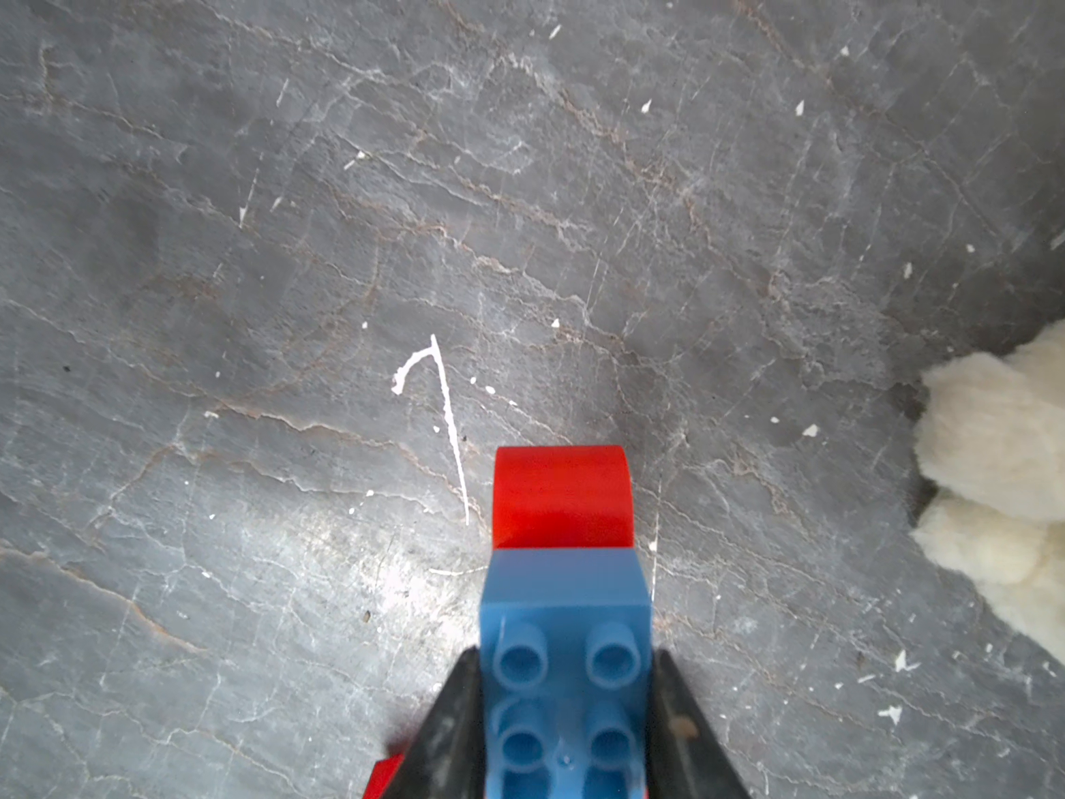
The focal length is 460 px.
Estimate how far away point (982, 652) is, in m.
0.208
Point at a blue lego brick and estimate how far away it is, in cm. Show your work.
Pixel: (567, 603)
Endpoints: (482, 684), (649, 682)
Span in the image = √((649 − 482)² + (684 − 682)²) = 167 px
Real span ≈ 2.9 cm
Distance = focal length × real span / span in the image = 460 × 2.9 / 167 = 8.0 cm
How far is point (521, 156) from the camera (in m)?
0.161
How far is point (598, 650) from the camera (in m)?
0.077
